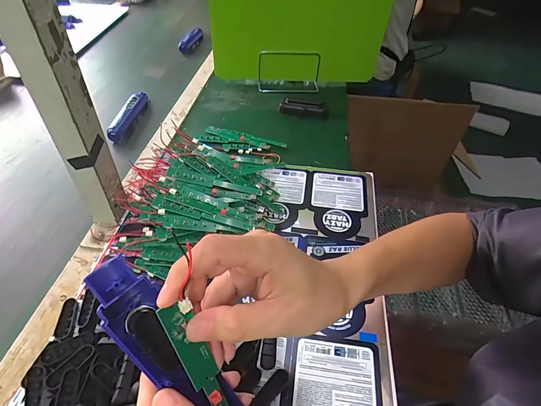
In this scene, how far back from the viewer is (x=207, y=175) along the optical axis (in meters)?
0.493

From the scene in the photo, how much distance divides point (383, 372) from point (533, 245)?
7.60 inches

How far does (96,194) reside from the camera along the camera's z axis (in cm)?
44.8

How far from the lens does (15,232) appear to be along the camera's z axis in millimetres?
494

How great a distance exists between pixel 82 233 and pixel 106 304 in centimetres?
34.2

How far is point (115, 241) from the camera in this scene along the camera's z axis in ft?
1.469

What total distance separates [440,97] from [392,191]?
176.8 cm

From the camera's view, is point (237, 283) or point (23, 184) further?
point (23, 184)

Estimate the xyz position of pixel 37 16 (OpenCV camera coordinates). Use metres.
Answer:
(-0.211, -0.169, 0.295)

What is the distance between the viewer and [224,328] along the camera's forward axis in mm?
199

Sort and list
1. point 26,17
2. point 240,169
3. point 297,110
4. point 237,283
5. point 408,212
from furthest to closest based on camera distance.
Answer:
point 408,212
point 297,110
point 240,169
point 26,17
point 237,283

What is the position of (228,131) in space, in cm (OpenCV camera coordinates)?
(-8.6, -14.7, 67.1)

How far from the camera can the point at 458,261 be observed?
0.348 m

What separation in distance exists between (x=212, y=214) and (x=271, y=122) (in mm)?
365

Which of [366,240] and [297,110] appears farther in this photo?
[297,110]

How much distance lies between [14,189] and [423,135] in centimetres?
117.2

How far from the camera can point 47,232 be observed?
0.496 metres

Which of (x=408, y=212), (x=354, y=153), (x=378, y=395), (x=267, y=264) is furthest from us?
(x=354, y=153)

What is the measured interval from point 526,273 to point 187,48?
38.87 inches

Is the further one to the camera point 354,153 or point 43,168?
point 354,153

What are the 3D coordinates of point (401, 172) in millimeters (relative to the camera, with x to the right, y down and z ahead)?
(520, -123, 1294)

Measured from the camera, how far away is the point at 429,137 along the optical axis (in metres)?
1.172

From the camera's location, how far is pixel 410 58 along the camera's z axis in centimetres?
171.0
